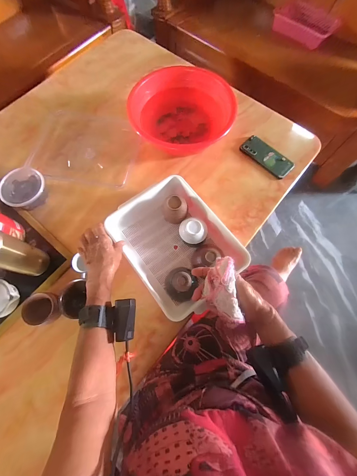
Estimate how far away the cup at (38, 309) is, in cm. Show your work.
Edge pixels: (21, 311), (61, 311)
Real size across the view ≈ 9.1 cm
Apparent size = 61 − 21 = 40 px
Focal length ≈ 220 px
Depth = focal length × real size ÷ apparent size = 220 × 9.1 ÷ 40 = 50.0 cm
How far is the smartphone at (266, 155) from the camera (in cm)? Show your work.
Edge pixels: (245, 140), (288, 173)
Real size across the view ≈ 17.0 cm
Apparent size = √((288 − 245)² + (173 − 140)²) = 54 px
Depth = focal length × real size ÷ apparent size = 220 × 17.0 ÷ 54 = 69.3 cm
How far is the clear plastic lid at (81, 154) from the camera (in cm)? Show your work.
Edge pixels: (37, 141), (135, 157)
Real size across the view ≈ 31.3 cm
Apparent size = √((135 − 37)² + (157 − 141)²) = 99 px
Depth = focal length × real size ÷ apparent size = 220 × 31.3 ÷ 99 = 69.6 cm
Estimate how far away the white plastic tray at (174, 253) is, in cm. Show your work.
Edge pixels: (126, 202), (202, 311)
Real size across the view ≈ 34.0 cm
Apparent size = √((202 − 126)² + (311 − 202)²) = 133 px
Depth = focal length × real size ÷ apparent size = 220 × 34.0 ÷ 133 = 56.2 cm
